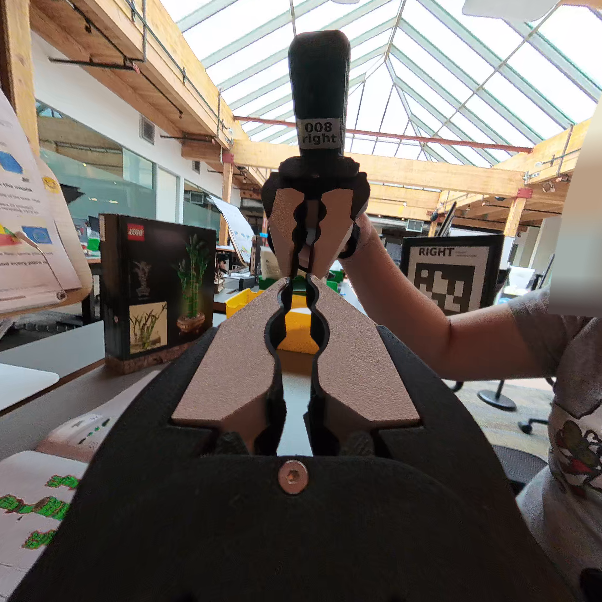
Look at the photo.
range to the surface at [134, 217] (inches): 15.6
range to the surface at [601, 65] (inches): 144.4
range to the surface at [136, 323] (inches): 17.0
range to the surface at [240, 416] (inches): 2.6
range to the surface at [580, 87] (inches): 160.6
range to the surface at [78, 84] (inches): 151.6
